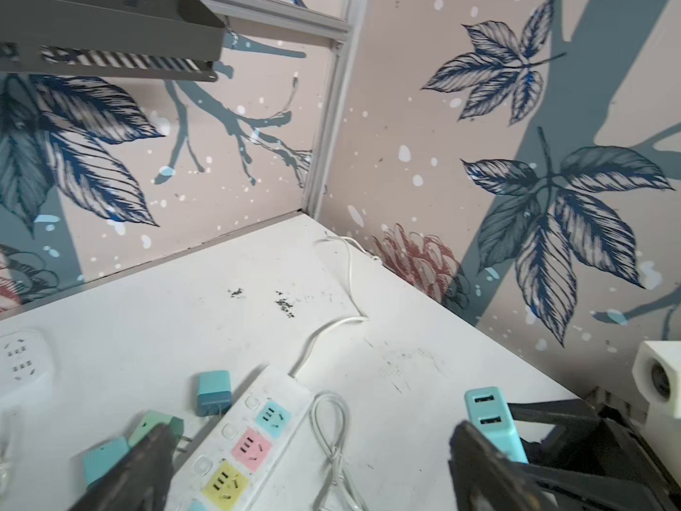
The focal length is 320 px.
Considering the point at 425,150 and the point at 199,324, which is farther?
the point at 425,150

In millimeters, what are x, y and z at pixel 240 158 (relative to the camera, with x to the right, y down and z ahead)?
(-220, -198, 684)

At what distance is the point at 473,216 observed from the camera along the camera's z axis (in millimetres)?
675

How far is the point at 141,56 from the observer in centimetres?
32.3

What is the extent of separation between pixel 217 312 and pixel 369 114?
1.726 ft

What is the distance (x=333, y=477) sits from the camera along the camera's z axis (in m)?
0.387

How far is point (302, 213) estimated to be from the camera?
0.922 m

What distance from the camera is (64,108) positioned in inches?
16.11

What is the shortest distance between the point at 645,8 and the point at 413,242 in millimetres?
478

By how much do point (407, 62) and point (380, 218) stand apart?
31.7 centimetres

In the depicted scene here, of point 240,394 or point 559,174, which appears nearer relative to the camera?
point 240,394

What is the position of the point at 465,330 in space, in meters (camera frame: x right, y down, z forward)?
(0.244, 0.138, 0.674)

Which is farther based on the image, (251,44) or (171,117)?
(251,44)

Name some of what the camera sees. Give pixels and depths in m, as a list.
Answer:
- white power strip (250, 450): 0.355 m

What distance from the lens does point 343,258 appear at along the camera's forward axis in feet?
2.500

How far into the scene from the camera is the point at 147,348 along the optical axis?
1.463 feet

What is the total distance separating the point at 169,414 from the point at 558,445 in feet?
1.309

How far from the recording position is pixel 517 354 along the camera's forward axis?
0.718 meters
